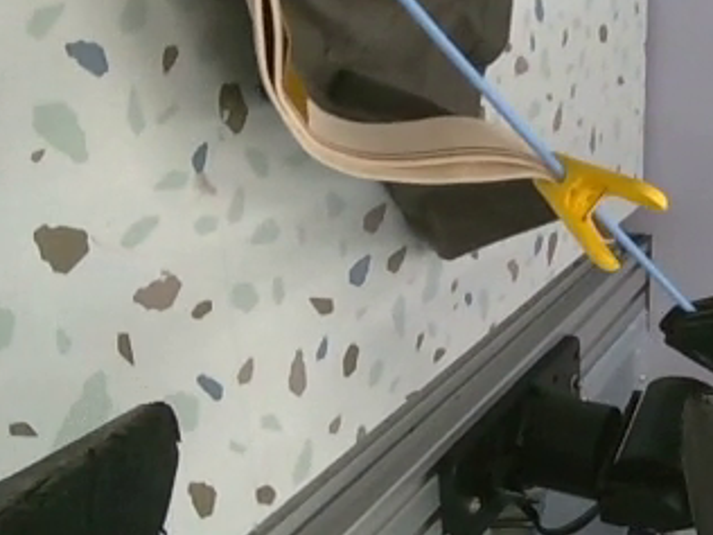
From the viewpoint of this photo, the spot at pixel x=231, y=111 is 13 inches away.
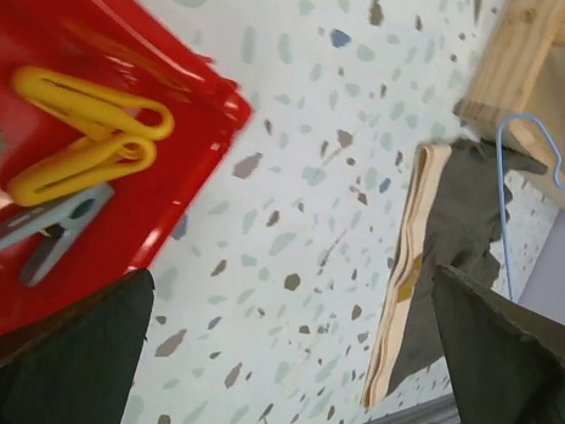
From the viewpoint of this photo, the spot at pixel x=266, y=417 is 16 inches away.
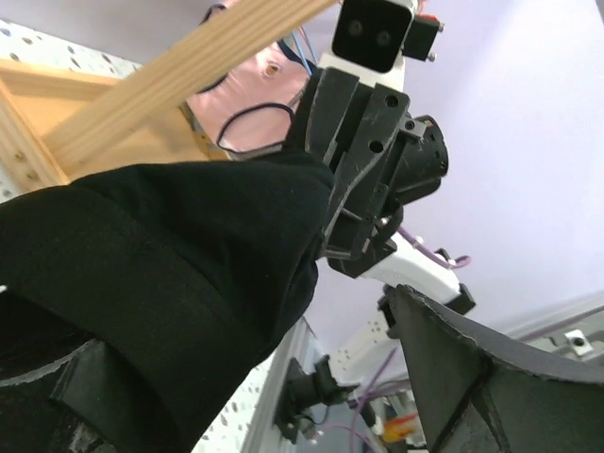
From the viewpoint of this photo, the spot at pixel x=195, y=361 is 4 inches away.
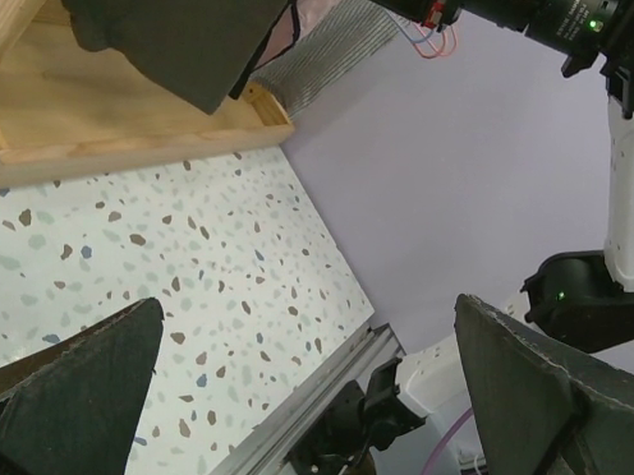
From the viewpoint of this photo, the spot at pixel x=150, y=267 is 24 inches away.
